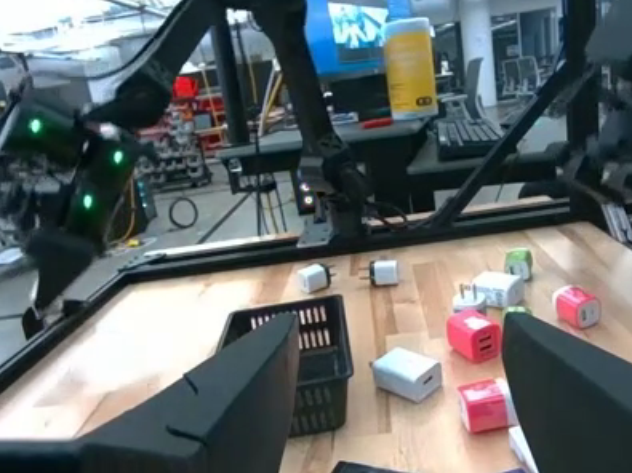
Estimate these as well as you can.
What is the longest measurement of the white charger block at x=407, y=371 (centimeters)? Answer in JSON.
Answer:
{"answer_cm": 6}
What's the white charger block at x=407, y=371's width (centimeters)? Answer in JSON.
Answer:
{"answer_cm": 4}
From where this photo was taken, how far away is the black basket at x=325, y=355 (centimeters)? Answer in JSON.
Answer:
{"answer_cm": 48}
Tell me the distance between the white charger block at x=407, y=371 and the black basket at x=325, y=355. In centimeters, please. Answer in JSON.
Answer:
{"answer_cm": 9}
